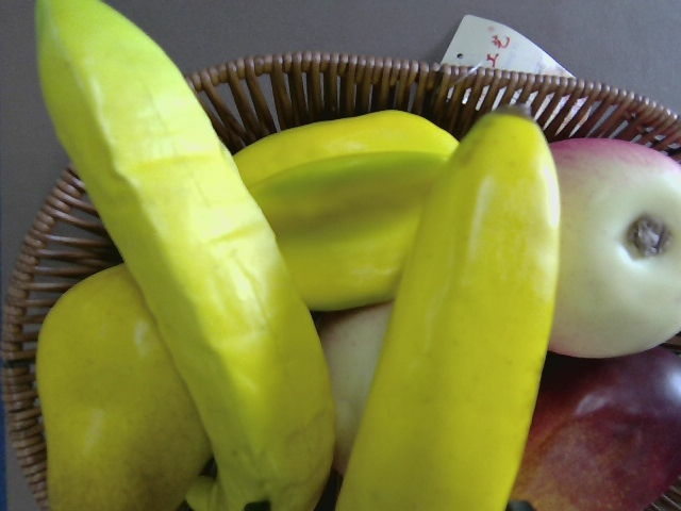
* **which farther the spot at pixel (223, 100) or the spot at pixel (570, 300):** spot at pixel (223, 100)
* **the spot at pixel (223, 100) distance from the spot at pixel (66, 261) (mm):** 83
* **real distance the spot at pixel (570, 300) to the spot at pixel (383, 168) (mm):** 74
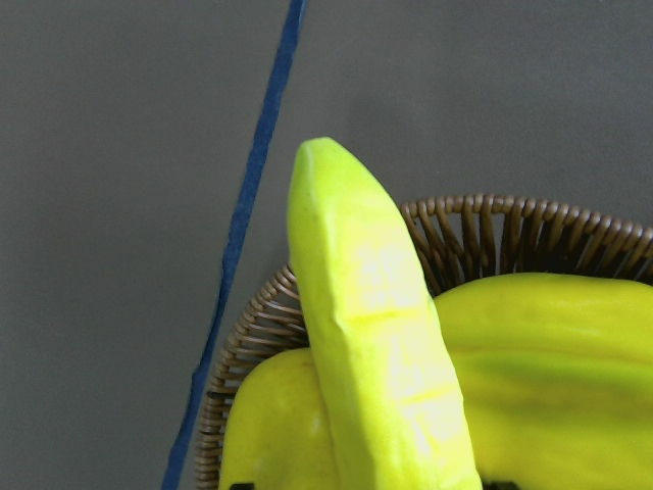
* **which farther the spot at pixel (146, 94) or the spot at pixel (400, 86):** spot at pixel (146, 94)
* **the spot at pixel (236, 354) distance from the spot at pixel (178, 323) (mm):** 75
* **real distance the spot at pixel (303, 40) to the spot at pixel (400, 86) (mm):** 55
